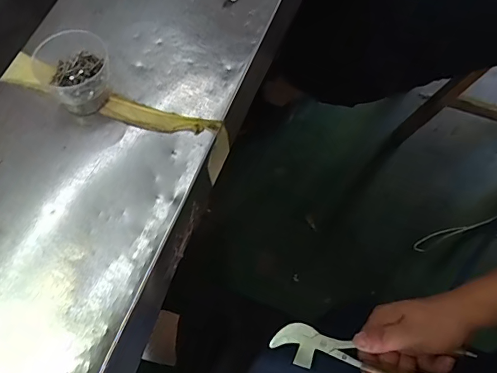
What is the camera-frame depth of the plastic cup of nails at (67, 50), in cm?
38.0
